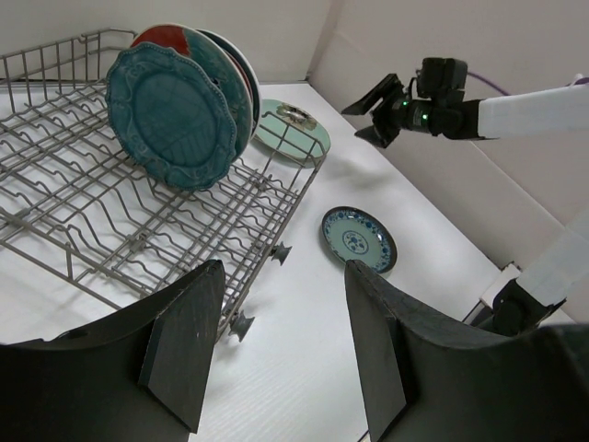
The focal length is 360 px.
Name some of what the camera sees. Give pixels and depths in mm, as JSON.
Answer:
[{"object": "dark teal scalloped plate", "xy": [175, 115], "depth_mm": 491}, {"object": "red-and-teal floral plate", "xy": [206, 55], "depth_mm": 475}]

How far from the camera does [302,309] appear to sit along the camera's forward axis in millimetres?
514

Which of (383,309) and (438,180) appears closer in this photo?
(383,309)

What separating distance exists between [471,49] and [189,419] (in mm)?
867

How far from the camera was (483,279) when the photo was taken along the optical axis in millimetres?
744

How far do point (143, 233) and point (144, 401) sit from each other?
446mm

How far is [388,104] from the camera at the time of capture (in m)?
0.667

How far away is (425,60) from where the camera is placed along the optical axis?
23.15 inches

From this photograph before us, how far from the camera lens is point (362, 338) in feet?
0.379

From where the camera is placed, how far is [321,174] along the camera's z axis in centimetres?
75.1

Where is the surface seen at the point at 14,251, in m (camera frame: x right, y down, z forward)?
(-0.320, 0.029, 0.403)

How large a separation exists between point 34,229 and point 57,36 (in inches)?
14.17

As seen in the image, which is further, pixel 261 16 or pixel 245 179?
pixel 261 16

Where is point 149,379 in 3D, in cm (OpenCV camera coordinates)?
(-3.2, 3.3, 7.7)

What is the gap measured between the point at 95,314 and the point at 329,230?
0.379m

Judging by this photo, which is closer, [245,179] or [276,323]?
[276,323]

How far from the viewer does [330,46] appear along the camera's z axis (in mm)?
990

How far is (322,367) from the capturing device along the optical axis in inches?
18.45
